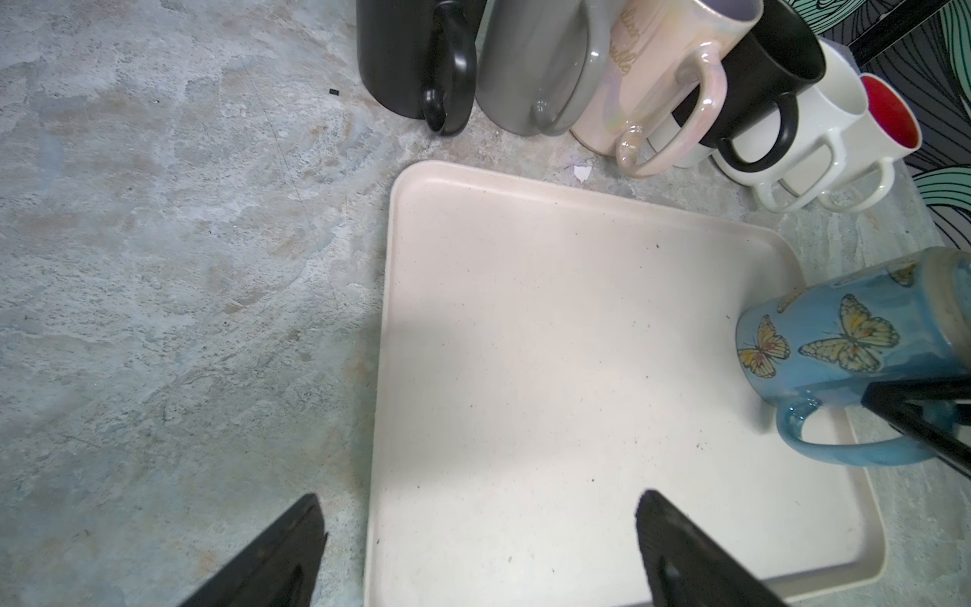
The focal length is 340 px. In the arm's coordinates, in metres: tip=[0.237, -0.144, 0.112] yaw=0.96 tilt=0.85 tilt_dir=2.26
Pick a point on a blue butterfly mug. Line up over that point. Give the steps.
Blue butterfly mug: at (840, 337)
Going straight down, the gripper lands at: (425, 472)
Offset right in the image ≈ 0.250 m
Offset up in the image ≈ 0.072 m
Image right, in the arm's axes = (cos(yaw), sin(yaw)) = (cos(0.96), sin(0.96)) = (0.574, 0.819)
Image up, in the arm's axes = (-sin(yaw), cos(yaw)) = (-0.819, 0.574)
Move = offset right × image right + offset up × image up = 0.250 × (0.574, 0.819) + 0.072 × (-0.819, 0.574) = (0.085, 0.246) m
Goal = tip + move = (0.237, -0.144) + (0.085, 0.246) = (0.322, 0.102) m
Length of the move = √(0.085² + 0.246²) = 0.260 m
Lined up before moving (within 0.02 m)? 0.260 ≥ 0.02, so no
